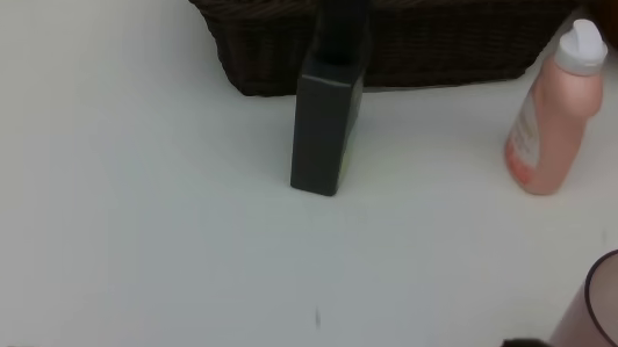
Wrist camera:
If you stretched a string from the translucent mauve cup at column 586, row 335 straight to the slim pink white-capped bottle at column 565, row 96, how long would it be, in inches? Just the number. 6.3
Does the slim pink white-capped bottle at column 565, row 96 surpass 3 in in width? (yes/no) no
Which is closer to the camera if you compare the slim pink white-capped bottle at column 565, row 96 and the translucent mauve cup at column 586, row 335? translucent mauve cup
